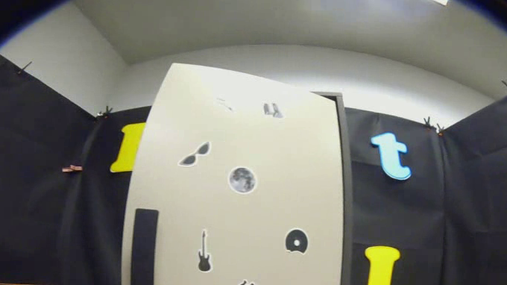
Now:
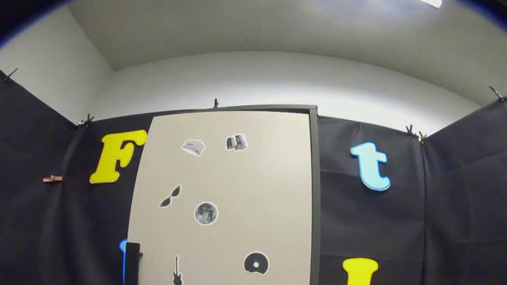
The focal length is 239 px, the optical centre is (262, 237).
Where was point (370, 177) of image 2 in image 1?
[391, 166]
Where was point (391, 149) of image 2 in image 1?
[410, 140]
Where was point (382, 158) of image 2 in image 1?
[402, 148]
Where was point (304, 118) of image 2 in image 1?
[331, 103]
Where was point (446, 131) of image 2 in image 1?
[463, 124]
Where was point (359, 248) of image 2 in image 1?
[382, 237]
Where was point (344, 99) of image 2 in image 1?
[362, 91]
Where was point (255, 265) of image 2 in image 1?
[295, 244]
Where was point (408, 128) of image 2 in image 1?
[426, 120]
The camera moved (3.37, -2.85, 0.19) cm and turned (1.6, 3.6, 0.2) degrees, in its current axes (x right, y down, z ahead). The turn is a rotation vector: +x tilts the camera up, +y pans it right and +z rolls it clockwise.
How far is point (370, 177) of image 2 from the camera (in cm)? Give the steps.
In image 1: (391, 166)
Lens distortion: too large to triangulate
Depth by eye: about 93.7 cm
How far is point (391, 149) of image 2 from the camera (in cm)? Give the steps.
In image 1: (410, 140)
Lens distortion: too large to triangulate
Depth by eye: about 96.8 cm
